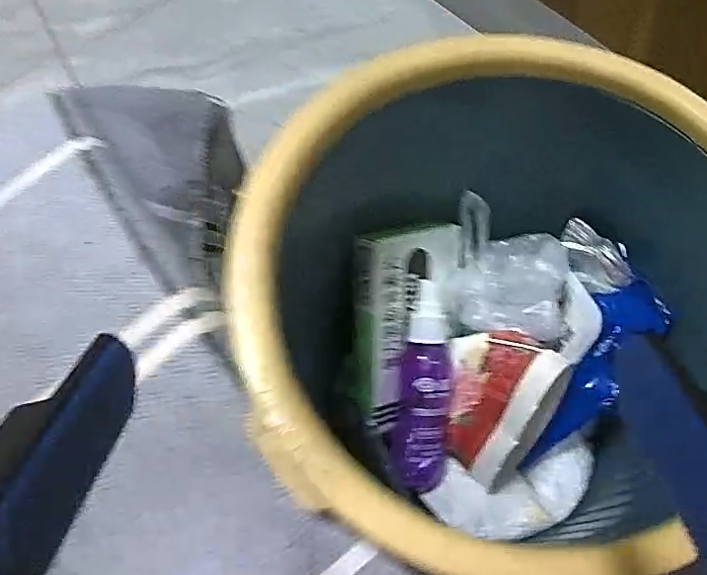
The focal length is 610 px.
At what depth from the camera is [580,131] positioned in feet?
1.032

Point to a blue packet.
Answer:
[606, 357]

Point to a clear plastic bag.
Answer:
(512,277)

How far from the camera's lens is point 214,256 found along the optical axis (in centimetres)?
40.7

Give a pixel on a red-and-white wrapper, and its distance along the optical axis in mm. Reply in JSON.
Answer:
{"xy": [502, 397], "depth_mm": 345}

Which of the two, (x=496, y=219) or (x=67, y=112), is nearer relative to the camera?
(x=67, y=112)

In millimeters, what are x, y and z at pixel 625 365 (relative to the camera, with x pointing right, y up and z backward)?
(54, -17, -114)

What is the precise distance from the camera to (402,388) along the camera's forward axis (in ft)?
1.179

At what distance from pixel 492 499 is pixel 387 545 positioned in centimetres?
19.3

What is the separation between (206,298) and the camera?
0.853 ft

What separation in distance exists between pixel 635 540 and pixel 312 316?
187mm

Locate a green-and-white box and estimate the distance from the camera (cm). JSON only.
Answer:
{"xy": [392, 269], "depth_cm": 35.0}

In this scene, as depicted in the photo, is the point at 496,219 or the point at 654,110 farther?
the point at 496,219

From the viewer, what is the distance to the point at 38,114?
311mm

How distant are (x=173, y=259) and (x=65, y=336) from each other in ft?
0.202

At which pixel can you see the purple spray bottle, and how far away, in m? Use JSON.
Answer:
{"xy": [422, 400], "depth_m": 0.353}

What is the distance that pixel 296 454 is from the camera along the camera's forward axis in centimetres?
19.5

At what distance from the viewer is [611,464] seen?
15.05 inches

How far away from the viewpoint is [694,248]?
300 mm

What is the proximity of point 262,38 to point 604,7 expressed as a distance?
0.405 m

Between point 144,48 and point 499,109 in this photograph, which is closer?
point 499,109

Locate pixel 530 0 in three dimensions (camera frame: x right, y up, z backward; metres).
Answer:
(0.191, 0.302, -0.578)
